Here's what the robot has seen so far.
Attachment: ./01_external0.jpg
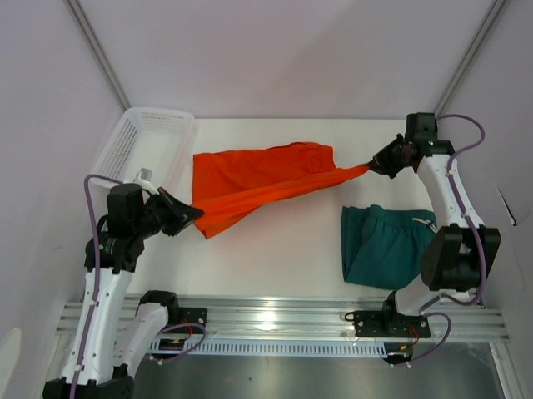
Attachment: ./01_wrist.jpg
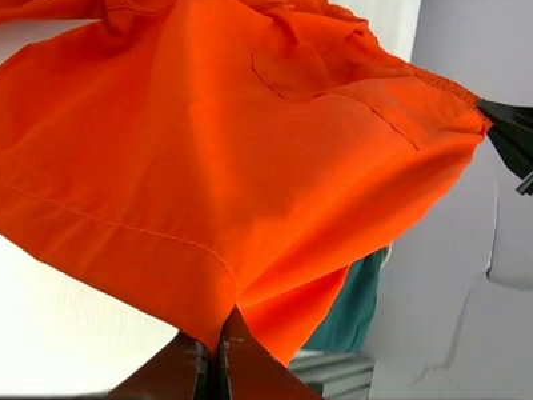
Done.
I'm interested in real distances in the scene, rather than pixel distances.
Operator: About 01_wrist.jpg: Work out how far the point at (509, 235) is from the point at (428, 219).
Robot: 131mm
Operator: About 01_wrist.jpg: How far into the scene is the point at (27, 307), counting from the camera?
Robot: 358mm
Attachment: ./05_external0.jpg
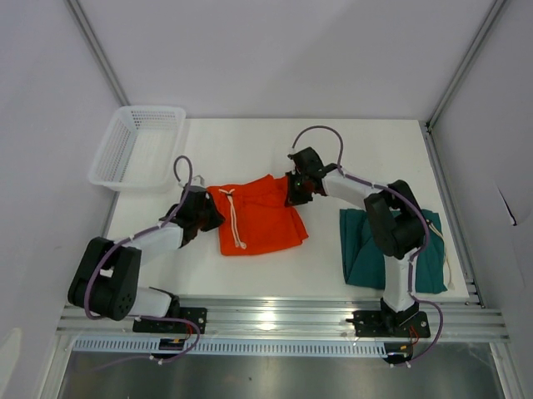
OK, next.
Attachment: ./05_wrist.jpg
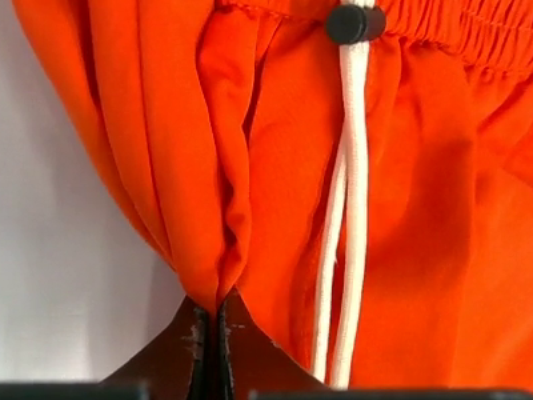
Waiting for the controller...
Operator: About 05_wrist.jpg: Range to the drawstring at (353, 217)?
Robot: 158mm
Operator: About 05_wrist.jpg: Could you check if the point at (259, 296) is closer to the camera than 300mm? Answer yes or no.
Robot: yes
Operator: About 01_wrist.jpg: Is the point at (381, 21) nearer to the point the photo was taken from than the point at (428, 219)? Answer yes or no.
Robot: yes
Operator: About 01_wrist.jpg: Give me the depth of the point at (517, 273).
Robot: 849mm
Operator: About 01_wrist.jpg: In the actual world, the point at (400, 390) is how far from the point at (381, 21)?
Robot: 617mm
